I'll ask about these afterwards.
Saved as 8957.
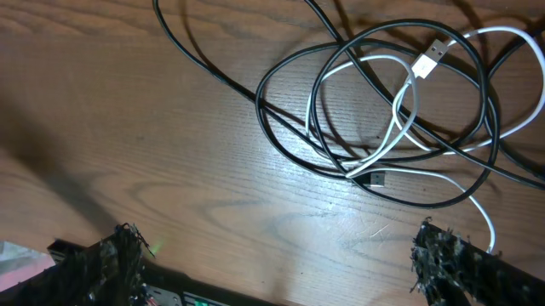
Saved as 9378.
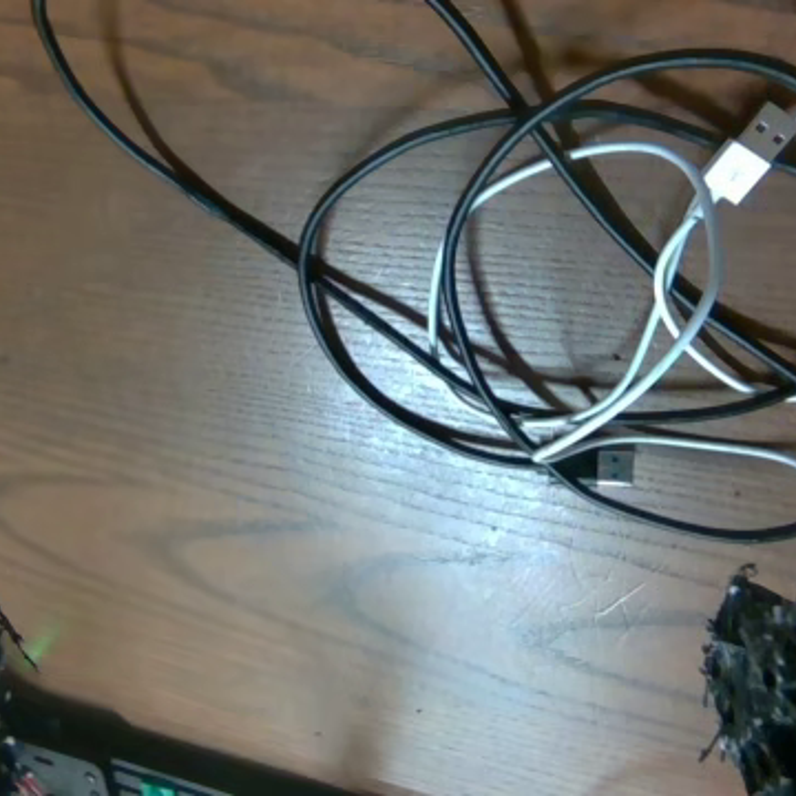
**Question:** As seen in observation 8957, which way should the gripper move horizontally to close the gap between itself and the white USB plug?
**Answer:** right

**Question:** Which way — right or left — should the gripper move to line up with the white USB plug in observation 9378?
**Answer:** right

